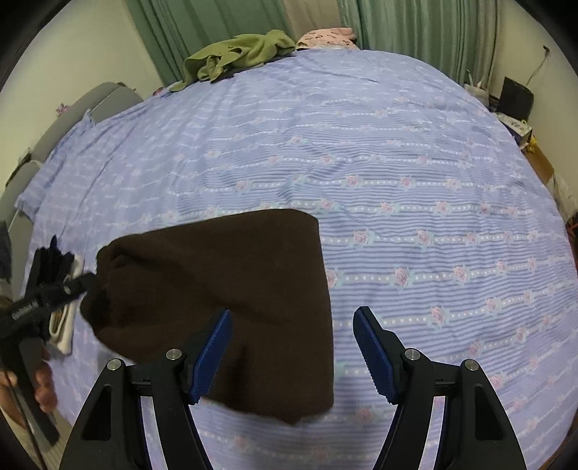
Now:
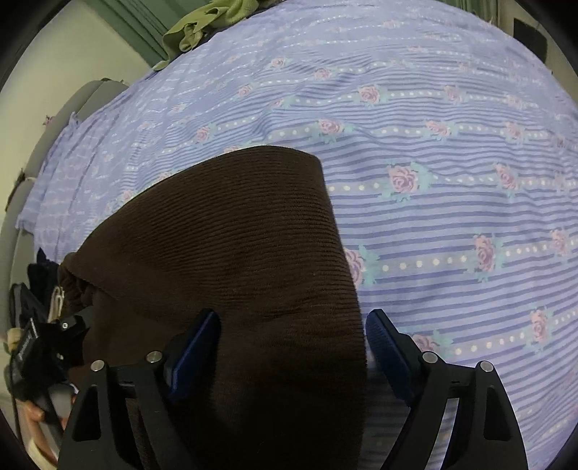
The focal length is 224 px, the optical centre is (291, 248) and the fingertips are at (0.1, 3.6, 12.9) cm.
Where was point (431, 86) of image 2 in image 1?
[392, 177]
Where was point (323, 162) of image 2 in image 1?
[319, 223]
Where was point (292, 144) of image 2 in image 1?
[304, 210]
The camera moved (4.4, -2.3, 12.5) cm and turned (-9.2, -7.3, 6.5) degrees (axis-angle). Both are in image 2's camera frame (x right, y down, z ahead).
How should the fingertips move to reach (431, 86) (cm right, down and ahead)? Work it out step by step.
Match in image 1: (392, 177)
Lens distortion: too large to triangulate
Estimated depth ≈ 13.4 cm
Right of the camera ≈ 13.0 cm
Down from the camera ≈ -15.1 cm
From the fingertips = (right, down, depth) − fingertips = (13.0, -15.1, 13.4) − (0.1, 3.6, 12.9) = (12.9, -18.7, 0.5) cm
Between the fingers? no
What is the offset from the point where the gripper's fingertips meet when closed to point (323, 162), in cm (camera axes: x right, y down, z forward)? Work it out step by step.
Match in image 1: (319, 223)
Lens distortion: too large to triangulate
Estimated depth ≈ 14.2 cm
Right of the camera ≈ 2.1 cm
Down from the camera ≈ -5.8 cm
From the fingertips = (right, down, depth) − fingertips = (2.1, -5.8, 14.2) − (0.1, 3.6, 12.9) = (2.0, -9.4, 1.3) cm
Between the fingers? no
